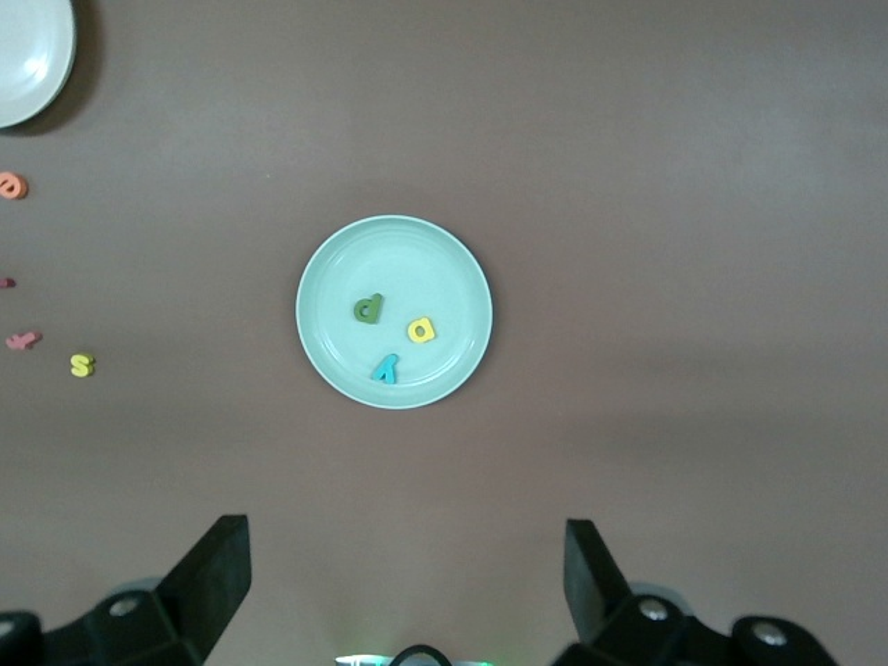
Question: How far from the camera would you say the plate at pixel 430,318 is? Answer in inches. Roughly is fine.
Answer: I'd estimate 22 inches.

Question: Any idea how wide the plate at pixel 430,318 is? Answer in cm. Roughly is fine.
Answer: Probably around 20 centimeters.

